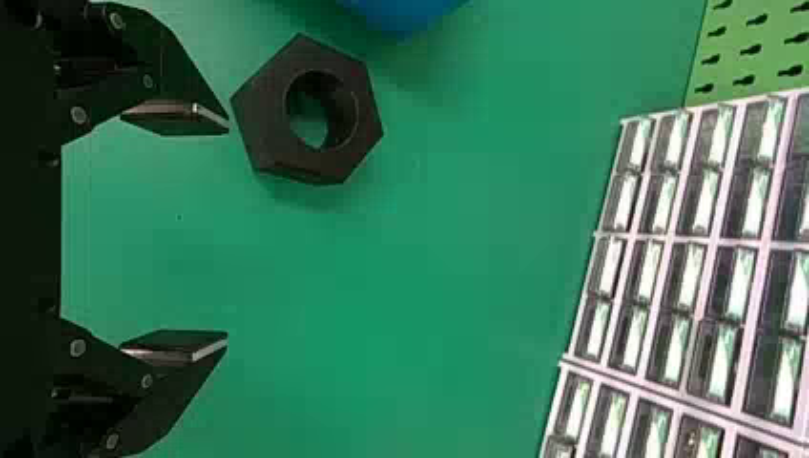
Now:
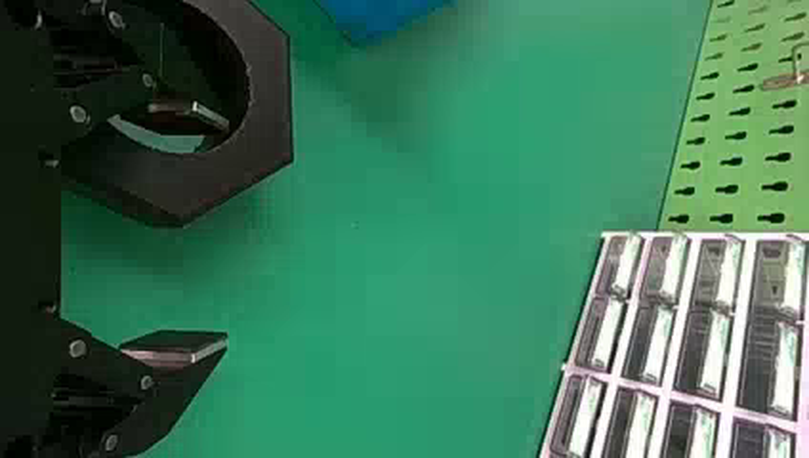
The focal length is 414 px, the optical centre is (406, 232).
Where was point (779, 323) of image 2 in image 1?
[754, 170]
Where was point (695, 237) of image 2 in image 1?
[696, 110]
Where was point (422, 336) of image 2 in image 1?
[476, 225]
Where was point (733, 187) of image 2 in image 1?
[756, 47]
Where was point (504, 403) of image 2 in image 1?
[546, 264]
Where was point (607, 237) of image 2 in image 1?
[625, 123]
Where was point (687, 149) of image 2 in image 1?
[714, 16]
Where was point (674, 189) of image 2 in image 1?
[701, 60]
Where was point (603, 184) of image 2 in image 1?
[617, 77]
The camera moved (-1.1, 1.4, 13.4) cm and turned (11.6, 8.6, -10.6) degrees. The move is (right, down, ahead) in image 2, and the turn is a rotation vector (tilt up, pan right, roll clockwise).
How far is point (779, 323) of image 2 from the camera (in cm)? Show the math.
In image 1: (754, 170)
Lens distortion: small
With the camera's turn undone = (754, 170) rotated by (-11.6, -8.6, 10.6) degrees = (658, 309)
Shift in x = 658 - 779 = -121 px
Pixels from centre = 658 - 406 = 252 px
Depth = (focal length × move right - pixels from centre × move ahead) / shift = (414 × (-1.1) - 252 × 13.4) / (-121) = (-455.4 - 3376.8) / (-121) = -3832.2 / (-121) = 31.7 cm
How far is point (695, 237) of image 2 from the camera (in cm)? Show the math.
In image 1: (696, 110)
Lens distortion: small
With the camera's turn undone = (696, 110) rotated by (-11.6, -8.6, 10.6) degrees = (614, 247)
Shift in x = 614 - 695 = -81 px
Pixels from centre = 614 - 406 = 208 px
Depth = (focal length × move right - pixels from centre × move ahead) / shift = (414 × (-1.1) - 208 × 13.4) / (-81) = (-455.4 - 2787.2) / (-81) = -3242.6 / (-81) = 40.0 cm
